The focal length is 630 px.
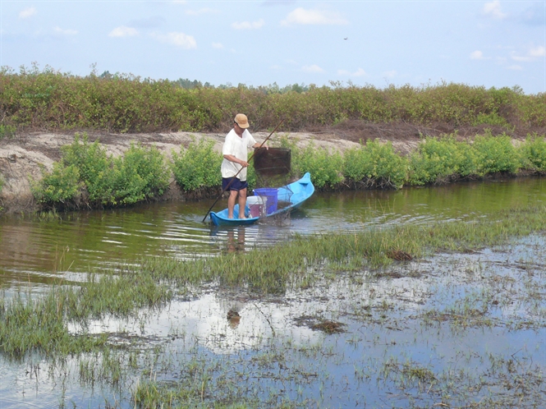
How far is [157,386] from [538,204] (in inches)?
515

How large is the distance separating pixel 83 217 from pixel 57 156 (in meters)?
2.11

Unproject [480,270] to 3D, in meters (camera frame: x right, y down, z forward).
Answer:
(2.82, 0.90, 8.54)

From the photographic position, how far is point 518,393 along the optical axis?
4930mm

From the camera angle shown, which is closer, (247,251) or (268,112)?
(247,251)

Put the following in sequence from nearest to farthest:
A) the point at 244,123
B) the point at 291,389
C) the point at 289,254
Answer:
the point at 291,389 → the point at 289,254 → the point at 244,123

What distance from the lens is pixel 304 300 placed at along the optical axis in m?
7.25

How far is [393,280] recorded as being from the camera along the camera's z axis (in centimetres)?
811

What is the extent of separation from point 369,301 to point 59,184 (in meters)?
8.17

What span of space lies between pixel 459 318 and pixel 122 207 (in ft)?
30.6

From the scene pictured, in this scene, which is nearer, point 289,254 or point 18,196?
point 289,254

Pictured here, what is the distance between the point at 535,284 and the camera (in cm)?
790

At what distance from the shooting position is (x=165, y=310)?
6.79 m

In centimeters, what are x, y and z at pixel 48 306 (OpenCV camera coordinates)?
(-231, 105, 645)

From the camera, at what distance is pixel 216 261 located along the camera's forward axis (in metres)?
8.67

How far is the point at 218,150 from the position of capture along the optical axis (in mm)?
17688

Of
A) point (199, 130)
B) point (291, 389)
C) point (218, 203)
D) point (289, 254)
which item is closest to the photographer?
point (291, 389)

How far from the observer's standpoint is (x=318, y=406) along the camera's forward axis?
4.72m

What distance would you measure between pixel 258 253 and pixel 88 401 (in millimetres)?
4734

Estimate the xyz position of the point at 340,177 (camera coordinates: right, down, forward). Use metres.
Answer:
(1.89, -0.75, 17.64)

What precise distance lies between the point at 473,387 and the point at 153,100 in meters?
15.8

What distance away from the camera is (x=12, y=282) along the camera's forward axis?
7.82 metres

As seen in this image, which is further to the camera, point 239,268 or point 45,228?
point 45,228
